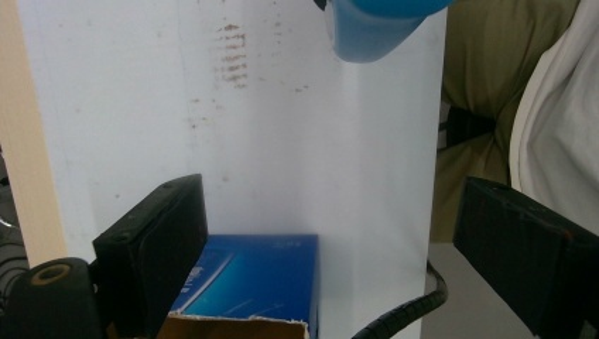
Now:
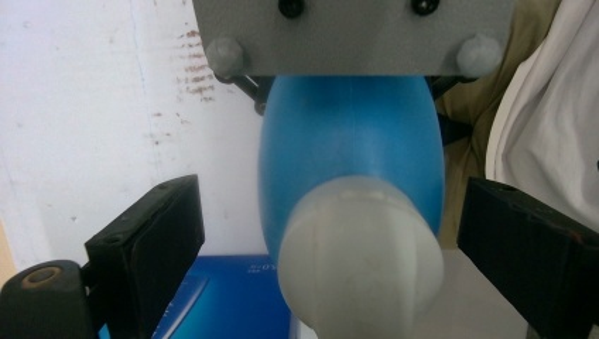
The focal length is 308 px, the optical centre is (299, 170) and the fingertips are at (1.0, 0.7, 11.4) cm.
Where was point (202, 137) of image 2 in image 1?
[235, 122]
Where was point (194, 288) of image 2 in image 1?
[221, 259]
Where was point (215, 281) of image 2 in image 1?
[241, 254]
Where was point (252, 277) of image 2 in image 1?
[275, 252]
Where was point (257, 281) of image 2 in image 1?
[281, 256]
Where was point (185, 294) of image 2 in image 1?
[214, 263]
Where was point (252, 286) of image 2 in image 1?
[275, 258]
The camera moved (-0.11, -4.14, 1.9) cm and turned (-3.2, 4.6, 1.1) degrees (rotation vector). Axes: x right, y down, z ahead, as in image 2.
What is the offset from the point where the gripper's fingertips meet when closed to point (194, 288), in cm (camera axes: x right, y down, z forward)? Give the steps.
Same point in image 1: (221, 259)
Lens distortion: small
Corrected for the turn = (221, 259) rotated by (3.2, -4.6, -1.1) degrees = (197, 244)
Shift in y = 244 - 288 = -44 px
Pixels from centre = 244 - 170 = 74 px
Depth = (focal length * move down - pixels from centre * move ahead) / shift = (308 * (-4.14) - 74 * 1.9) / (-44) = (-1275.12 - 140.6) / (-44) = -1415.72 / (-44) = 32.2 cm
Right of the camera ~ -11.1 cm
Down from the camera ~ 12.6 cm
Offset = (right, down, depth) - fingertips = (-11.1, 12.6, 32.2) - (1.0, 0.7, 11.4) = (-12.1, 11.9, 20.8) cm
If I closed now, would that point be between the fingertips? no
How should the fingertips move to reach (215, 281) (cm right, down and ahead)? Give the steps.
Same point in image 1: (241, 254)
Lens distortion: small
Corrected for the turn = (241, 254) rotated by (3.2, -4.6, -1.1) degrees = (217, 238)
Shift in y = 238 - 281 = -43 px
Pixels from centre = 238 - 170 = 68 px
Depth = (focal length * move down - pixels from centre * move ahead) / shift = (308 * (-4.14) - 68 * 1.9) / (-43) = (-1275.12 - 129.2) / (-43) = -1404.32 / (-43) = 32.7 cm
Right of the camera ~ -9.0 cm
Down from the camera ~ 12.0 cm
Offset = (right, down, depth) - fingertips = (-9.0, 12.0, 32.7) - (1.0, 0.7, 11.4) = (-10.0, 11.3, 21.3) cm
If I closed now, would that point be between the fingertips? no
